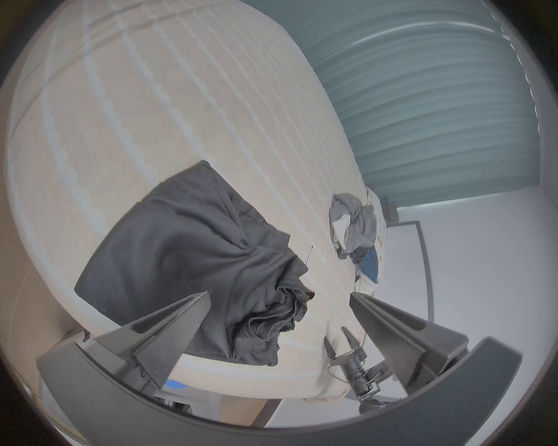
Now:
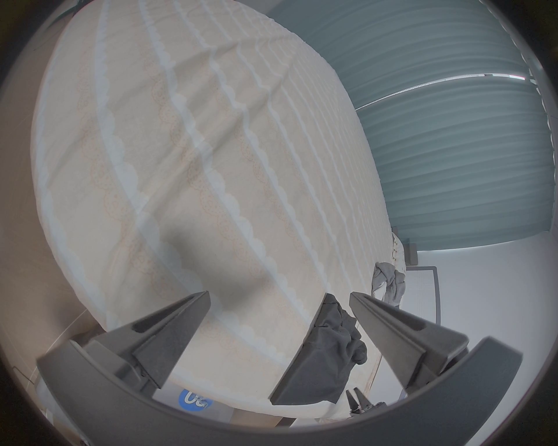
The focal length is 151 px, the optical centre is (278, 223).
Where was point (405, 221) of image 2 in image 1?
[380, 176]
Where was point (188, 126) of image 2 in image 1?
out of view
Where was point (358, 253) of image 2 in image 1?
[287, 157]
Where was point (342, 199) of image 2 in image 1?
[249, 91]
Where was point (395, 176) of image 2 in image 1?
[363, 128]
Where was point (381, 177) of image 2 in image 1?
[349, 131]
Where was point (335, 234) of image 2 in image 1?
[226, 110]
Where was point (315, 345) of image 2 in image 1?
[154, 219]
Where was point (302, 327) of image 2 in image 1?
[141, 188]
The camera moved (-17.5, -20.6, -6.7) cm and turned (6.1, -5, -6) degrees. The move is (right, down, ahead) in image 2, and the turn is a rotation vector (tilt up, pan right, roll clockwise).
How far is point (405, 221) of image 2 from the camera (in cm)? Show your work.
Same point in image 1: (380, 176)
Lens distortion: too large to triangulate
Depth by eye ~ 138.7 cm
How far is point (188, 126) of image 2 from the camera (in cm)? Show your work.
Same point in image 1: out of view, so can't triangulate
Depth by eye ~ 12.1 cm
